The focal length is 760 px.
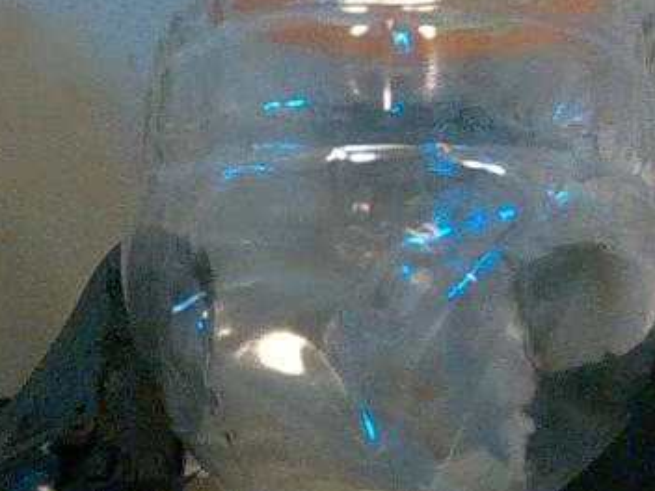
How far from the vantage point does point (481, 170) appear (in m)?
0.070

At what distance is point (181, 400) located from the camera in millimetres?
72

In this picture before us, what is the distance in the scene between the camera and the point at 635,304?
70 millimetres

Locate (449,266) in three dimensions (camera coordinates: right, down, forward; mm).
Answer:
(11, 2, 67)

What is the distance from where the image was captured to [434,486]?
7.1cm

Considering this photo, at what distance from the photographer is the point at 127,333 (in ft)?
0.246

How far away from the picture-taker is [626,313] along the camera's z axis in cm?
7.0

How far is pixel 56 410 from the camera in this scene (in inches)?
2.59

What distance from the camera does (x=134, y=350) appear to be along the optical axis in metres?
0.075

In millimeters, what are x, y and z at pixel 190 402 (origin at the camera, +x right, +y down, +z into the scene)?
(-13, 15, 71)

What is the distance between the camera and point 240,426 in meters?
0.070

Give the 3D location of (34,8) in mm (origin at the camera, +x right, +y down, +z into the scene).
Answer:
(-169, -137, 425)
